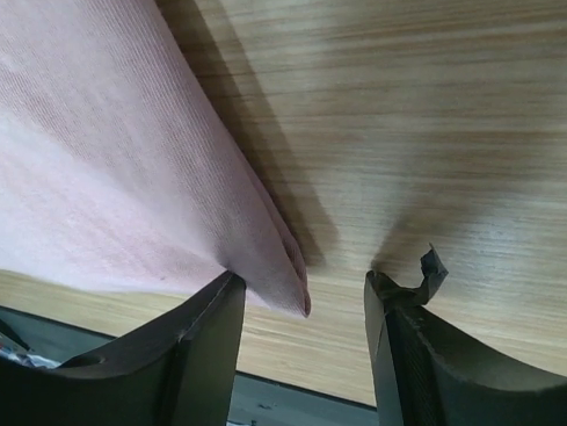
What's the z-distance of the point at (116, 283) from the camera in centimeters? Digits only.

18.9

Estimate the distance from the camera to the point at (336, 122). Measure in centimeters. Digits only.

10.8

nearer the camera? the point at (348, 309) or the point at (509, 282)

point at (509, 282)

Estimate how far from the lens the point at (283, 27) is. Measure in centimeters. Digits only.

9.4

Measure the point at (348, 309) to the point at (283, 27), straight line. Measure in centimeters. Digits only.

11.1

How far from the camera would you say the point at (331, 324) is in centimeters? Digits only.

18.8

